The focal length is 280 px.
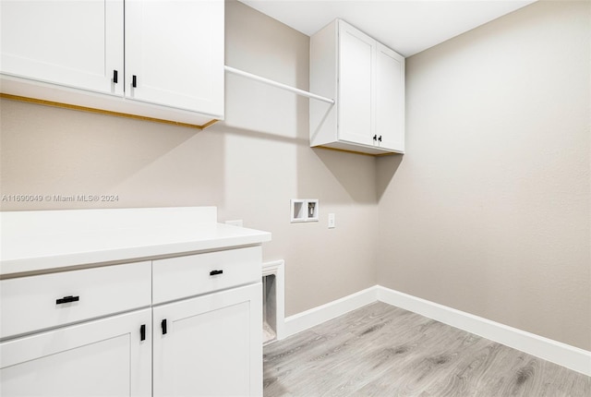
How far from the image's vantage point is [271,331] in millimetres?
2025

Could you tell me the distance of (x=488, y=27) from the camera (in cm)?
204

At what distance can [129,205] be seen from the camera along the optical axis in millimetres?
1413

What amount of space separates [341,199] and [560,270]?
150cm

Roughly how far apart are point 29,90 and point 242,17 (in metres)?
1.28

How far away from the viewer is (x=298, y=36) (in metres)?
2.15

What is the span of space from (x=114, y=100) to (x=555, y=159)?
2482mm

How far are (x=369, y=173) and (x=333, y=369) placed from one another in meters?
1.70

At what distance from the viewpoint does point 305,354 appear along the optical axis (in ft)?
5.98

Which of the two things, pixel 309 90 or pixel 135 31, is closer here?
pixel 135 31

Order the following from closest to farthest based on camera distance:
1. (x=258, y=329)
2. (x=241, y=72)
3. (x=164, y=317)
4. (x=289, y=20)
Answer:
(x=164, y=317) → (x=258, y=329) → (x=241, y=72) → (x=289, y=20)

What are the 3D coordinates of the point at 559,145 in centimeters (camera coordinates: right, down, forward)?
(165, -33, 175)

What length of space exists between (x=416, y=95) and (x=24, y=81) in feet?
8.41

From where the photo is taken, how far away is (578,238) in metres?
1.69

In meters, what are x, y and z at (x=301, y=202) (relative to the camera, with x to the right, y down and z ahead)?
(0.05, 0.03, 2.17)

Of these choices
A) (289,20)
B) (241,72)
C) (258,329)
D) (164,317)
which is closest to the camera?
(164,317)

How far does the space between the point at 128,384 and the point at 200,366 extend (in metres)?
0.24

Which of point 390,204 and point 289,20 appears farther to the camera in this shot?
point 390,204

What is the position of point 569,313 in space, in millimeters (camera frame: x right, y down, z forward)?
(1687, 708, 1719)

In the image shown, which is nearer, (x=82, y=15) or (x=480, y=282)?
(x=82, y=15)

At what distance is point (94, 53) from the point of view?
1.08 metres

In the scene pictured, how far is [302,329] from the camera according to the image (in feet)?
7.00

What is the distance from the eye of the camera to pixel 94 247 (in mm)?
896
